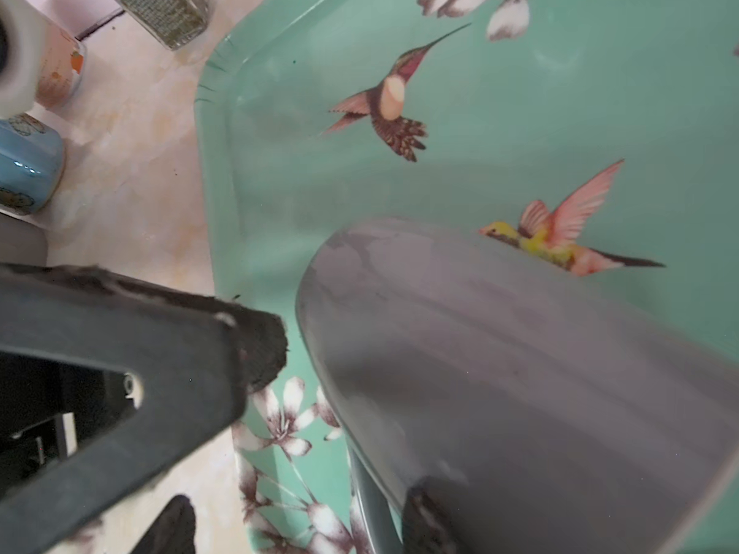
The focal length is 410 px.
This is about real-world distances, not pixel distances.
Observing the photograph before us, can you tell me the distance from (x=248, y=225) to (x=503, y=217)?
0.136 m

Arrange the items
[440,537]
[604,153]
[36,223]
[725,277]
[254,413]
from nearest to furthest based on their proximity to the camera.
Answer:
[440,537]
[725,277]
[604,153]
[254,413]
[36,223]

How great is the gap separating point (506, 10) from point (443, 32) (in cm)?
2.8

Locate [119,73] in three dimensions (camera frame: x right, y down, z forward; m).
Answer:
(-0.226, -0.173, 0.339)

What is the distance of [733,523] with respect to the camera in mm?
138

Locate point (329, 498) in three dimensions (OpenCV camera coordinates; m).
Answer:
(-0.019, 0.091, 0.180)

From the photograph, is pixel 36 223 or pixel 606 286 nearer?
pixel 606 286

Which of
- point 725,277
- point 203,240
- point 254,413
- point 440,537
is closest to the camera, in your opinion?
point 440,537

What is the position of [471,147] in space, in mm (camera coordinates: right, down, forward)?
(43, -54, 194)

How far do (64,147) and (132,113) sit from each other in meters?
0.099

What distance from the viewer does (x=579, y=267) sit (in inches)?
6.59

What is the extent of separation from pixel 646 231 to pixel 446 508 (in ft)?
0.404

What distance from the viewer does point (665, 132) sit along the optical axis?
168 mm

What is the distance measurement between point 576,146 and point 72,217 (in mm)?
362

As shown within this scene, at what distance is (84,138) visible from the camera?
33.8cm

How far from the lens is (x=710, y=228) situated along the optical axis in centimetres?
15.7

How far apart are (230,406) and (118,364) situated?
0.017 meters

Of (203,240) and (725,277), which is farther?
(203,240)

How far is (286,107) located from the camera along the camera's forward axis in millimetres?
245

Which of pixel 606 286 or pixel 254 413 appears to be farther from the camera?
pixel 254 413

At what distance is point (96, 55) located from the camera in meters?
0.364

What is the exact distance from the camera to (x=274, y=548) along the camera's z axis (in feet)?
0.565

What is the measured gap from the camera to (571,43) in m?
0.189
